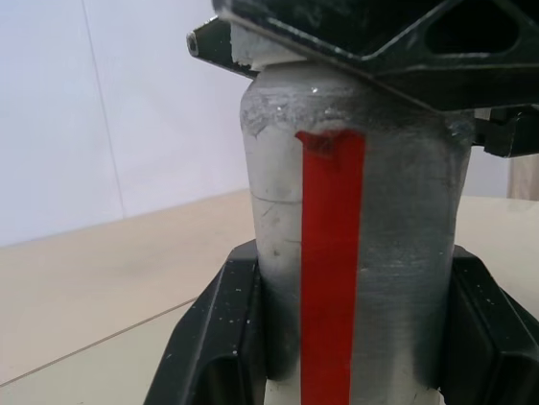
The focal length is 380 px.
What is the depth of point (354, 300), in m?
0.065
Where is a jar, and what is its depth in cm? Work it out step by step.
Location: (330, 282)
Opposite edges: (258, 248), (449, 273)
Size in pixels = sqrt((449 - 258)^2 + (273 - 248)^2) = 193 px
Actual size: about 3.6 cm
Distance = focal length * actual size / size in pixels = 380 * 3.6 / 193 = 7.1 cm
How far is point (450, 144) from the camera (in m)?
0.061
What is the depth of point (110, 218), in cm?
62.5
